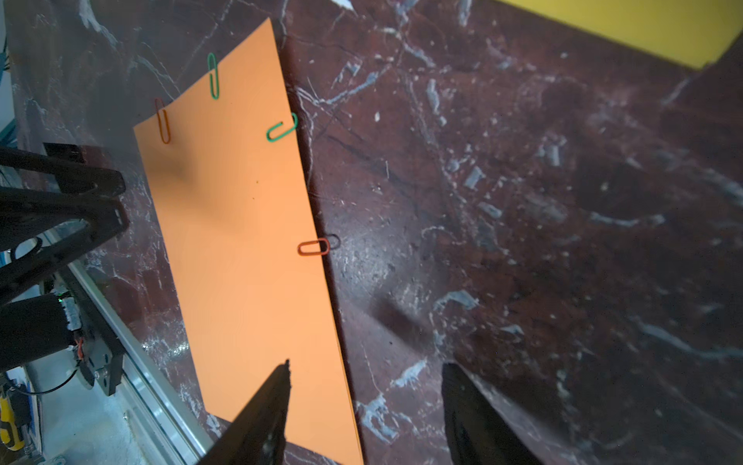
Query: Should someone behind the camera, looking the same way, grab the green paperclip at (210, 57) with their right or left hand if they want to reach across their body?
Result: right
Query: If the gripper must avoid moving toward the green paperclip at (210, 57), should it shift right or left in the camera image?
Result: right
